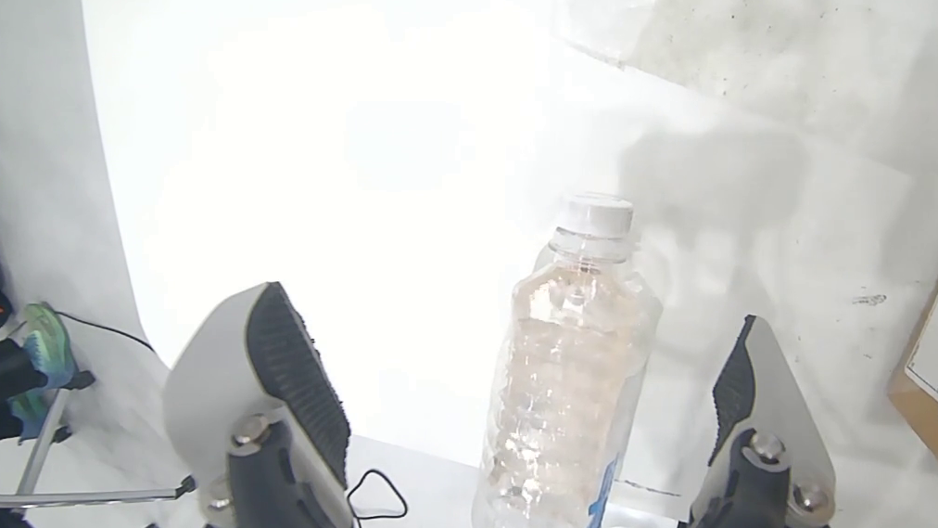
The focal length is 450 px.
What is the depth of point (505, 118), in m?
0.200
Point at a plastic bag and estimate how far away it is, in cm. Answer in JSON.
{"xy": [661, 13], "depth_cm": 17.1}
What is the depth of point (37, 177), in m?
1.108
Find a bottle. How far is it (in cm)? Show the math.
Location: (572, 399)
Endpoints: (495, 372), (636, 406)
Size in pixels = sqrt((636 - 495)^2 + (406 - 372)^2) = 145 px
True size ≈ 6.4 cm
Depth = focal length * true size / size in pixels = 450 * 6.4 / 145 = 19.9 cm
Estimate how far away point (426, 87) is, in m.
0.203
